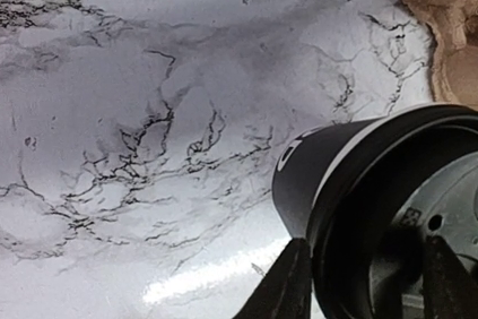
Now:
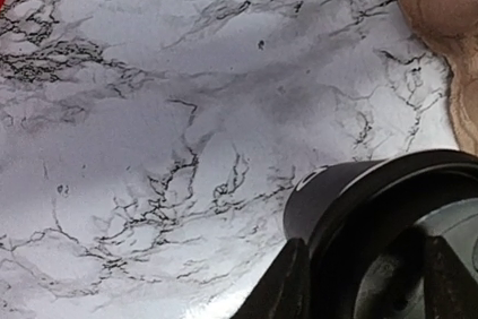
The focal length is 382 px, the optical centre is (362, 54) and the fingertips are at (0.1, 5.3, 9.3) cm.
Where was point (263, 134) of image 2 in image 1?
[242, 91]
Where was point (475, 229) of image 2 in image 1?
[472, 181]
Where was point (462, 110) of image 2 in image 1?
[444, 80]
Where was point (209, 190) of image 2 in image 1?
[183, 147]
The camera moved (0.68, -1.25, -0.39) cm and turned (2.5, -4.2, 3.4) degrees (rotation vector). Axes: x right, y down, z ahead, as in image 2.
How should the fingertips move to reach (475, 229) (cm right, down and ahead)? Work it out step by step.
Match in image 1: (472, 181)
Lens distortion: too large to triangulate
Depth by eye ≈ 9.9 cm
Right of the camera ≈ 3.2 cm
Down from the camera ≈ 5.0 cm
Offset = (right, down, depth) - fingertips = (3.2, 5.0, 9.9) - (0.1, 5.3, 9.3) = (3.1, -0.3, 0.6) cm
Is that point where the fingertips would close? maybe
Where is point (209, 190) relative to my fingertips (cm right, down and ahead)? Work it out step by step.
Match in image 1: (183, 147)
Lens distortion: too large to triangulate
Depth by eye ≈ 18.7 cm
Right of the camera ≈ -8.3 cm
Down from the camera ≈ 7.3 cm
Offset = (right, down, depth) - fingertips = (-8.3, 7.3, 18.7) - (0.1, 5.3, 9.3) = (-8.4, 2.0, 9.4) cm
Is that point where the fingertips would close? no
